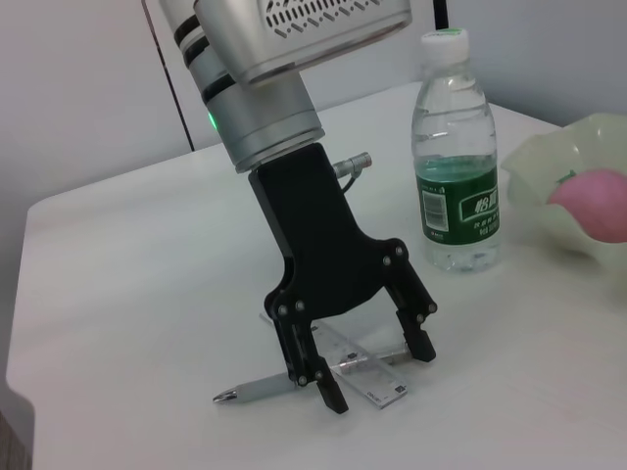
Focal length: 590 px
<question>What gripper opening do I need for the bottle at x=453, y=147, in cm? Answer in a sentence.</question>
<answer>Side to side, the width of the bottle at x=453, y=147 is about 5.7 centimetres.</answer>
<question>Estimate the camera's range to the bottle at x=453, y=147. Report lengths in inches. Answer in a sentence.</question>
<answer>The camera is separated from the bottle at x=453, y=147 by 16.1 inches.</answer>
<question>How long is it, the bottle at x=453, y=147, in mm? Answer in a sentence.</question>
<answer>Taking its longest dimension, the bottle at x=453, y=147 measures about 178 millimetres.</answer>
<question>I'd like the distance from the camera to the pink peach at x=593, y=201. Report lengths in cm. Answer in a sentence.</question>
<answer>From the viewpoint of this photo, the pink peach at x=593, y=201 is 42.1 centimetres away.</answer>
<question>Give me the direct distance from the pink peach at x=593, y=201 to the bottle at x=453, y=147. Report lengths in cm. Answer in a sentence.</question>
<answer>Measured in 3D, the distance from the pink peach at x=593, y=201 to the bottle at x=453, y=147 is 10.7 centimetres.</answer>
